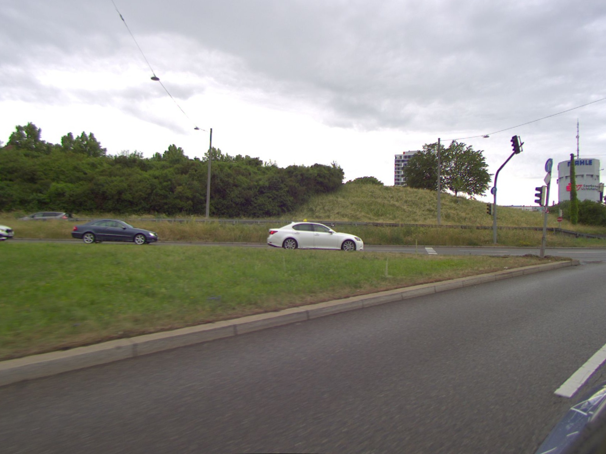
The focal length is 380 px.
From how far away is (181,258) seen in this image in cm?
1094

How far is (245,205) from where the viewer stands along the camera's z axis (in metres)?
45.5

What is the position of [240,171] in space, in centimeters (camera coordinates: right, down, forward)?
(-826, -711, 4932)

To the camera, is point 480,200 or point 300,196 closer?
point 300,196

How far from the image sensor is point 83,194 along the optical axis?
4194 cm

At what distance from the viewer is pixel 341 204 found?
5001 cm

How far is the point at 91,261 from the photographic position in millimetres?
9345

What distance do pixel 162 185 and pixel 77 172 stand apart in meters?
11.0

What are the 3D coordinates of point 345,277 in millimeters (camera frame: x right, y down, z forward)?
(927, 1092, 8444)

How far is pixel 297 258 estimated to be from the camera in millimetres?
11004

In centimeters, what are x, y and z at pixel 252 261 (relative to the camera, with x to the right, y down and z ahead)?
(-140, 92, 1043)

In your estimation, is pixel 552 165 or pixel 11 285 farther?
pixel 552 165

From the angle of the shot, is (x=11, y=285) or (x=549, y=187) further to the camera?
(x=549, y=187)

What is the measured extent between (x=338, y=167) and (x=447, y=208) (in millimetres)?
16688

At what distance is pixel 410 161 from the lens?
6885 centimetres

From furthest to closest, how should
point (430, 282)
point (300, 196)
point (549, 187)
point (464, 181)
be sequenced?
point (464, 181)
point (300, 196)
point (549, 187)
point (430, 282)

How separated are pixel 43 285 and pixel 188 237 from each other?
2029 centimetres

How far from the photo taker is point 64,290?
20.7 ft

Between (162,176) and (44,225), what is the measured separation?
65.2 ft

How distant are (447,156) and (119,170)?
173ft

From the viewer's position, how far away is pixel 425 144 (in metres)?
69.9

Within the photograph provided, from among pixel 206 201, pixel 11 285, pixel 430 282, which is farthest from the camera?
pixel 206 201

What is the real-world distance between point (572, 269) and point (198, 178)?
138 feet
